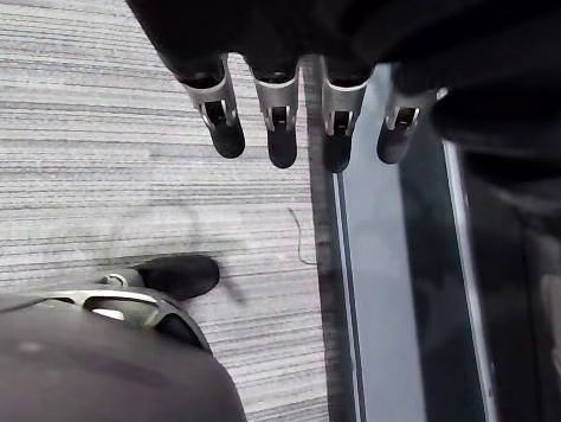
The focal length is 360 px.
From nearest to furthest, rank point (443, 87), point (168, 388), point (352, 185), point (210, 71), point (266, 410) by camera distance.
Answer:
1. point (443, 87)
2. point (210, 71)
3. point (168, 388)
4. point (352, 185)
5. point (266, 410)

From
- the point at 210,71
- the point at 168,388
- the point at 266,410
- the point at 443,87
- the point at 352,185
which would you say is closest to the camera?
the point at 443,87

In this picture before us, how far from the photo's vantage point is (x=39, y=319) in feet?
0.576

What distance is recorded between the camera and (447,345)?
0.502 m

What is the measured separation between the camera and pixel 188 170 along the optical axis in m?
0.602

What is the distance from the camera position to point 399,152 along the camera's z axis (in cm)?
15.4

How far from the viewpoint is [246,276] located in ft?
1.944

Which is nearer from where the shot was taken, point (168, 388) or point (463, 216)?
point (168, 388)

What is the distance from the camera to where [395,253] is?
20.16 inches

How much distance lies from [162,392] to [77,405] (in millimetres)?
30

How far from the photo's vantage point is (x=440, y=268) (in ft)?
1.710

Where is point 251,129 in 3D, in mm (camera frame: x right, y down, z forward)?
(-46, -134, 634)

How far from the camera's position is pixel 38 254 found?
543mm

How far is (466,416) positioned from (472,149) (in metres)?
0.572

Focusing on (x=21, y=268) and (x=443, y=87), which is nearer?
(x=443, y=87)

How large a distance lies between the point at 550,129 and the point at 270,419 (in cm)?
61.8

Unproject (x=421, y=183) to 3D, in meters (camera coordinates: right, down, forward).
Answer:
(0.217, -0.043, 0.537)

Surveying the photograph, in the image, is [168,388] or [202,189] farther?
[202,189]

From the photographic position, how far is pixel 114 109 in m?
0.596

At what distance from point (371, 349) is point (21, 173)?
0.546 metres

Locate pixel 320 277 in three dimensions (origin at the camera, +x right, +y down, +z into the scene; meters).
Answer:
(0.070, 0.117, 0.618)

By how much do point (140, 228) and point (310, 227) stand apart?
268 millimetres

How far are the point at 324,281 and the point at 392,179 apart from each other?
212 millimetres
